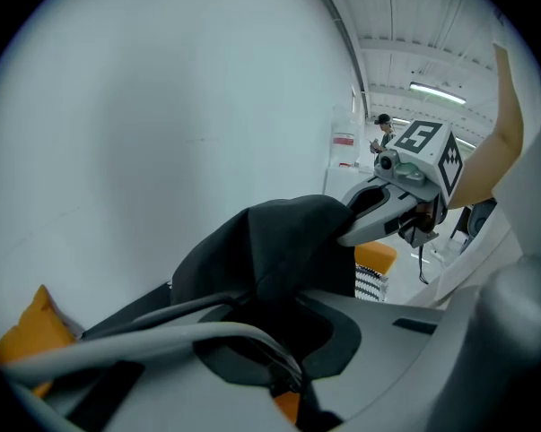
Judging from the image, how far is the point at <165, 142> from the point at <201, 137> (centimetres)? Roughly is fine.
Going straight from the point at <165, 142> to the point at <201, 137> covers 10 centimetres.

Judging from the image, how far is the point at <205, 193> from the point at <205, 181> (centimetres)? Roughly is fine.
Going straight from the point at <205, 193> to the point at <205, 181> covers 3 centimetres.

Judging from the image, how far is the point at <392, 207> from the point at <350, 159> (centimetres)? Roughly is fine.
Going straight from the point at <392, 207> to the point at <350, 159> covers 124 centimetres.

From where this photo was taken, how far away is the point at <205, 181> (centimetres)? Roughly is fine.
The distance between the lens and the point at <205, 181> is 37 centimetres.

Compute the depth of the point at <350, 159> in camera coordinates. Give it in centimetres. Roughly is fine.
Seen from the camera, the point at <350, 159> lies at a depth of 108 centimetres.

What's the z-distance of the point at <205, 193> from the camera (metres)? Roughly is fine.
From the lens, the point at <205, 193> is about 0.38 metres away.

